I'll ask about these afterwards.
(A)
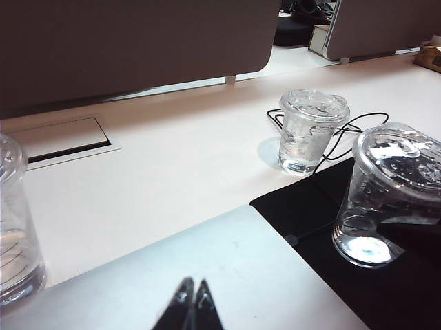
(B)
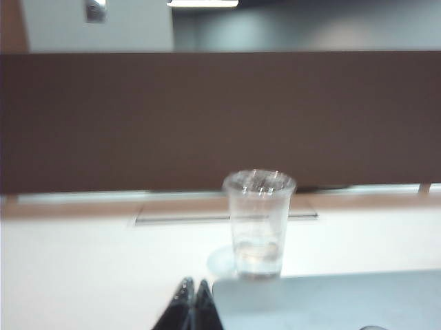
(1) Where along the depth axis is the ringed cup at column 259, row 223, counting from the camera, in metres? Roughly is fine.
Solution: The z-distance from the camera to the ringed cup at column 259, row 223 is 0.39 meters.
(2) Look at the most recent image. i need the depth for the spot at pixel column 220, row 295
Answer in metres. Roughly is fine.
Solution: The spot at pixel column 220, row 295 lies at roughly 0.38 meters from the camera.
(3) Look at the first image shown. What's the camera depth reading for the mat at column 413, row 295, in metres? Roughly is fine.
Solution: Relative to the camera, the mat at column 413, row 295 sits at a depth of 0.33 meters.
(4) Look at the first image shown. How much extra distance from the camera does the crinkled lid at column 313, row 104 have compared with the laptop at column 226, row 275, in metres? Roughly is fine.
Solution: How much farther the crinkled lid at column 313, row 104 is than the laptop at column 226, row 275 from the camera: 0.13 meters.
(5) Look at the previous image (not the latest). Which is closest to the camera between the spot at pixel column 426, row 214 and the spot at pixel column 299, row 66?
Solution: Out of the spot at pixel column 426, row 214 and the spot at pixel column 299, row 66, closest to the camera is the spot at pixel column 426, row 214.
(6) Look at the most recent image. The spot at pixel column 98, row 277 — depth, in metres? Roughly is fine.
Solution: From the lens, the spot at pixel column 98, row 277 is about 0.45 meters away.
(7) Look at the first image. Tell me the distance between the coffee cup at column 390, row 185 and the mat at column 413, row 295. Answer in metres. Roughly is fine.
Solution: The straight-line distance between the coffee cup at column 390, row 185 and the mat at column 413, row 295 is 0.16 meters.
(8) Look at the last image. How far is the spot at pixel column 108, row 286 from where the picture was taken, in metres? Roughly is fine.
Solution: The z-distance from the camera to the spot at pixel column 108, row 286 is 0.43 meters.
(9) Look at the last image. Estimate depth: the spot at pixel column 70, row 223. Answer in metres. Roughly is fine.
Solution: Looking through the camera, the spot at pixel column 70, row 223 is about 0.62 meters away.
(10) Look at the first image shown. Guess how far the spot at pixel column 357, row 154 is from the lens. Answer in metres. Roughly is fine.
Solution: Relative to the camera, the spot at pixel column 357, row 154 sits at a depth of 0.27 meters.
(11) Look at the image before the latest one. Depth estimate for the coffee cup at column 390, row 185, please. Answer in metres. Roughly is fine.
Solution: Along the camera's viewing axis, the coffee cup at column 390, row 185 is 0.25 meters out.
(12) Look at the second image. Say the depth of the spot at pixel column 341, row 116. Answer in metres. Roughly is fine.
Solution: From the lens, the spot at pixel column 341, row 116 is about 0.71 meters away.
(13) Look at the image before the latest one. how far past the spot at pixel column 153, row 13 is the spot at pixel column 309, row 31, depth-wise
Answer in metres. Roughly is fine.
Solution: Depth-wise, the spot at pixel column 309, row 31 exceeds the spot at pixel column 153, row 13 by 0.46 meters.
